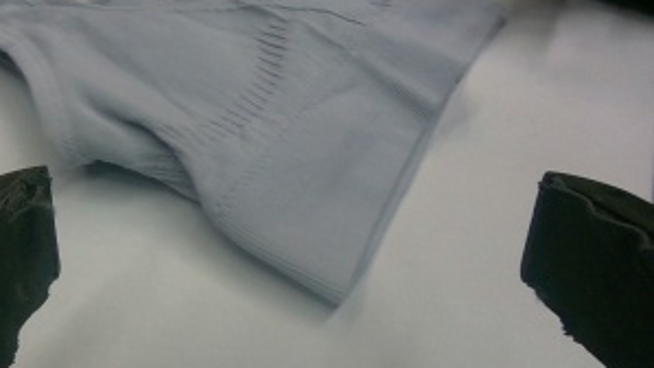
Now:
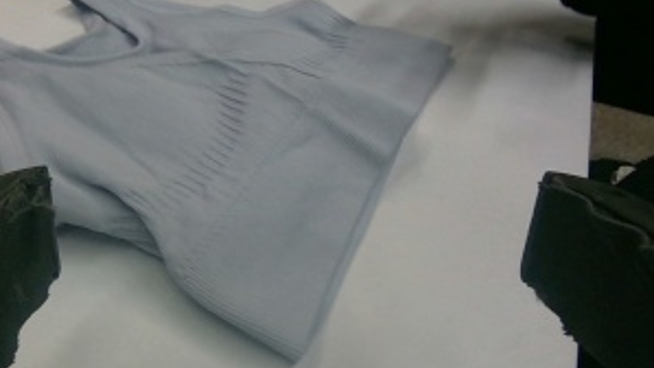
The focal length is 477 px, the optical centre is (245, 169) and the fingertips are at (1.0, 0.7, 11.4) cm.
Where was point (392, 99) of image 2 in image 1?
[442, 51]
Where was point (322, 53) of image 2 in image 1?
[364, 10]
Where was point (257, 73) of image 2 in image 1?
[298, 19]
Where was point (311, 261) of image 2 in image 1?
[354, 207]
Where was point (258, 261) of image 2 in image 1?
[298, 204]
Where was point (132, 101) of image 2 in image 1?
[168, 44]
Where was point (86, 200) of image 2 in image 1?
[120, 136]
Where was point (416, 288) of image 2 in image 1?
[467, 240]
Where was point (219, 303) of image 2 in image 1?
[257, 242]
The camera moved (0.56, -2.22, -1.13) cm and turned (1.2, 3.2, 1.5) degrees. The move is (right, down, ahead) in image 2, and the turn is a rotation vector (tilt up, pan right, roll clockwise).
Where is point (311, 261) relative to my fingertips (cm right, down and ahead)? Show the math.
Match in image 1: (354, 207)
Lens distortion: small
With the camera's turn undone = (354, 207) rotated by (-1.2, -3.2, -1.5) degrees = (328, 214)
Shift in y = 214 - 261 = -47 px
Pixels from centre = 214 - 169 = 45 px
Depth = (focal length * move down - pixels from centre * move ahead) / shift = (477 * (-2.22) - 45 * (-1.13)) / (-47) = (-1058.94 - (-50.85)) / (-47) = -1008.09 / (-47) = 21.4 cm
Right of the camera = (x - centre x) * depth / focal length = (311 - 245) * 21.4 / 477 = 3.0 cm
Down from the camera = (y - centre y) * depth / focal length = (261 - 169) * 21.4 / 477 = 4.1 cm
From the fingertips = (right, down, depth) - fingertips = (3.0, 4.1, 21.4) - (1.0, 0.7, 11.4) = (2.0, 3.4, 10.0) cm
Is that point where the fingertips would close? no
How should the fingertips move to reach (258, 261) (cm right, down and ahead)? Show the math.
Match in image 1: (298, 204)
Lens distortion: small
With the camera's turn undone = (298, 204) rotated by (-1.2, -3.2, -1.5) degrees = (272, 213)
Shift in y = 213 - 261 = -48 px
Pixels from centre = 213 - 169 = 44 px
Depth = (focal length * move down - pixels from centre * move ahead) / shift = (477 * (-2.22) - 44 * (-1.13)) / (-48) = (-1058.94 - (-49.72)) / (-48) = -1009.22 / (-48) = 21.0 cm
Right of the camera = (x - centre x) * depth / focal length = (258 - 245) * 21.0 / 477 = 0.6 cm
Down from the camera = (y - centre y) * depth / focal length = (261 - 169) * 21.0 / 477 = 4.1 cm
From the fingertips = (right, down, depth) - fingertips = (0.6, 4.1, 21.0) - (1.0, 0.7, 11.4) = (-0.4, 3.4, 9.6) cm
Is that point where the fingertips would close? no
